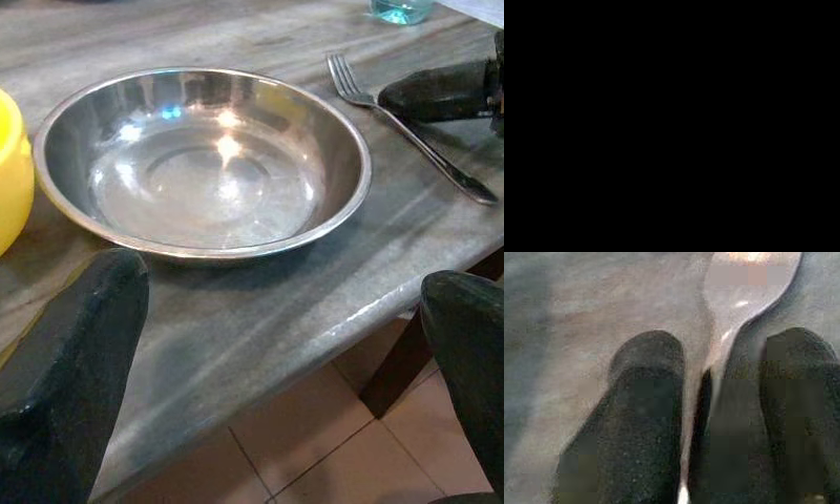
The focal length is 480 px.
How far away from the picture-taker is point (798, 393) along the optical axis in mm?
80

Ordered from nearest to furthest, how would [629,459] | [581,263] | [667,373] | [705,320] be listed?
1. [629,459]
2. [667,373]
3. [705,320]
4. [581,263]

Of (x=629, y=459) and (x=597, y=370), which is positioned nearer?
(x=629, y=459)

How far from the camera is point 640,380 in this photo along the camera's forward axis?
0.270 feet

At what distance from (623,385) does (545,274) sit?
7.0 cm

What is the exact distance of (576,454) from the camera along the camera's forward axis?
0.228 feet

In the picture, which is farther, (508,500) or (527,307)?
(527,307)

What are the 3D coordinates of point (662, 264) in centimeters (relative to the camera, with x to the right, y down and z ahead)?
(-0.2, -2.9, 11.9)

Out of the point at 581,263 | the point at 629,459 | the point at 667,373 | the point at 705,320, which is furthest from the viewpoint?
the point at 581,263

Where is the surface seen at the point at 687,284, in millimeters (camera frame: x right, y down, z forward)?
(4, -23, 114)

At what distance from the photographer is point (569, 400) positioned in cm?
11.7

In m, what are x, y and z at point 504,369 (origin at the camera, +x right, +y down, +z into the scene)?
(-0.046, -0.003, 0.132)

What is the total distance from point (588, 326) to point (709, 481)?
5.2cm

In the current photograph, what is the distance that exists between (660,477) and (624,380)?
0.081ft

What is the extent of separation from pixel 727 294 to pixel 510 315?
0.07m

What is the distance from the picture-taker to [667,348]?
0.325ft

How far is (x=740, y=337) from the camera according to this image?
10.5 cm

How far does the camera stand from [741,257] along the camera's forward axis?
0.11 meters

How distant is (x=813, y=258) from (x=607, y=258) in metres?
0.06

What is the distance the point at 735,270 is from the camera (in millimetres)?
109

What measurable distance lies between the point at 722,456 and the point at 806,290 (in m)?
0.04

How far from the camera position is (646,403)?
0.07 m

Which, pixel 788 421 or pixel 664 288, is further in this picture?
pixel 664 288
